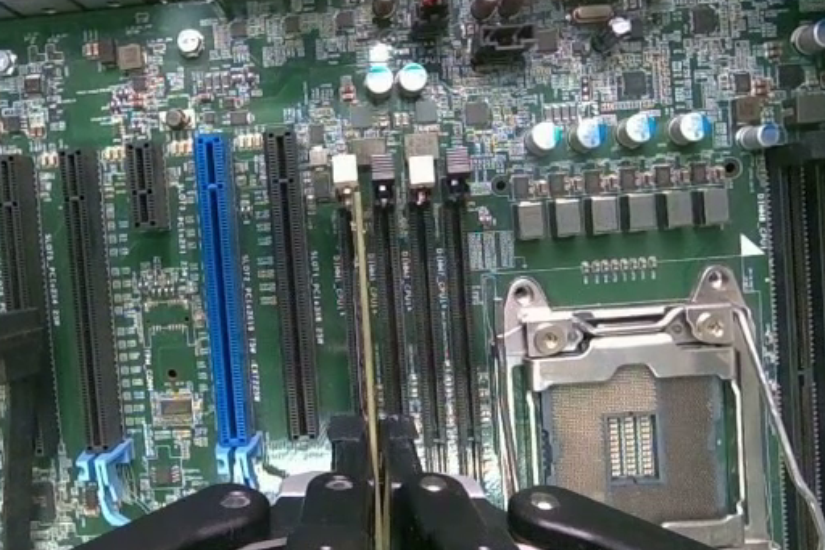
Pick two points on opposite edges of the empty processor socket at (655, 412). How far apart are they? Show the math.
True span ≈ 7.2 cm
Edge pixels: (511, 420), (759, 407)
Span in pixels = √((759 − 511)² + (420 − 407)²) = 248 px
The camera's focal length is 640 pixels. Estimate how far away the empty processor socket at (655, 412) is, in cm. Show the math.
Depth = focal length × true span / span in pixels = 640 × 7.2 / 248 = 18.6 cm
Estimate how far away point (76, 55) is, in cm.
19.3
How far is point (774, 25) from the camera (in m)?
0.18
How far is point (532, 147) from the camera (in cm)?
18.3
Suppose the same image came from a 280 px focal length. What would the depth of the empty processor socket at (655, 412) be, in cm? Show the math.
Depth = focal length × true span / span in pixels = 280 × 7.2 / 248 = 8.1 cm
